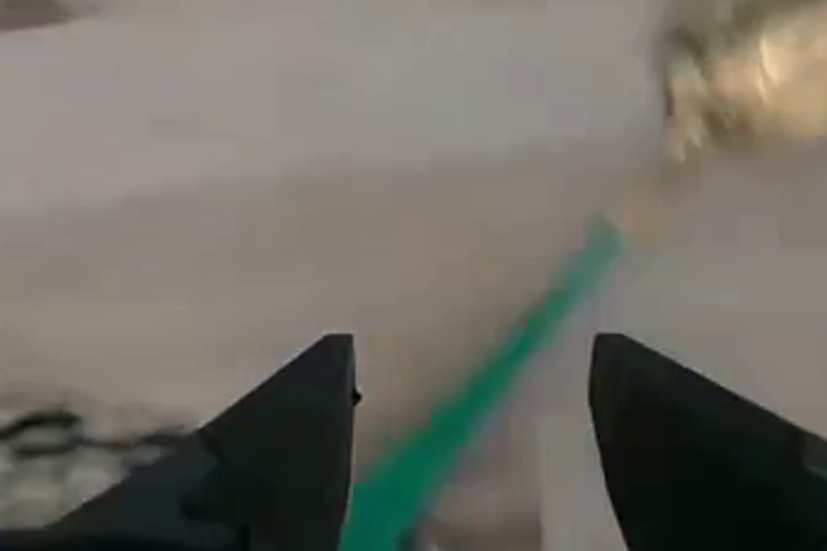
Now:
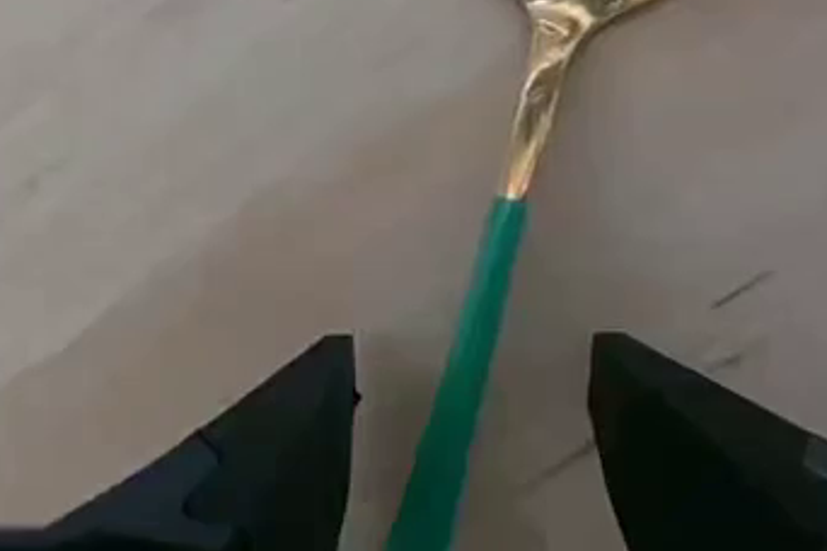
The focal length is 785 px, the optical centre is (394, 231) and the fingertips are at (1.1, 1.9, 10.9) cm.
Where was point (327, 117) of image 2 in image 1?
[521, 118]
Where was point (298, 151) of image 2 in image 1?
[491, 131]
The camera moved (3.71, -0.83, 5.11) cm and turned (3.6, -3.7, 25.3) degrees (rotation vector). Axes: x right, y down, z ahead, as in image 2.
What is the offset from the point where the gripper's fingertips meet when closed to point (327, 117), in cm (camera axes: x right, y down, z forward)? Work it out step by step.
In image 1: (521, 118)
Lens distortion: small
Without the rotation = (521, 118) rotated by (-3.6, 3.7, -25.3) degrees = (520, 111)
Shift in x = 520 - 327 = 193 px
Pixels from centre = 520 - 394 = 126 px
Depth = (focal length * move right - pixels from centre * move ahead) / shift = (785 * 3.71 - 126 * 5.11) / 193 = (2912.35 - 643.86) / 193 = 2268.49 / 193 = 11.8 cm
Right of the camera = (x - centre x) * depth / focal length = (327 - 394) * 11.8 / 785 = -1.0 cm
Down from the camera = (y - centre y) * depth / focal length = (117 - 231) * 11.8 / 785 = -1.7 cm
From the fingertips = (right, down, depth) - fingertips = (-1.0, -1.7, 11.8) - (1.1, 1.9, 10.9) = (-2.1, -3.6, 0.9) cm
Between the fingers? no
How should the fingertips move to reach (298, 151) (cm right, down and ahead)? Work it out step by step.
In image 1: (491, 131)
Lens distortion: small
Without the rotation = (491, 131) rotated by (-3.6, 3.7, -25.3) degrees = (499, 136)
Shift in x = 499 - 298 = 201 px
Pixels from centre = 499 - 394 = 105 px
Depth = (focal length * move right - pixels from centre * move ahead) / shift = (785 * 3.71 - 105 * 5.11) / 201 = (2912.35 - 536.55) / 201 = 2375.8 / 201 = 11.8 cm
Right of the camera = (x - centre x) * depth / focal length = (298 - 394) * 11.8 / 785 = -1.4 cm
Down from the camera = (y - centre y) * depth / focal length = (151 - 231) * 11.8 / 785 = -1.2 cm
From the fingertips = (right, down, depth) - fingertips = (-1.4, -1.2, 11.8) - (1.1, 1.9, 10.9) = (-2.5, -3.1, 0.9) cm
Between the fingers? no
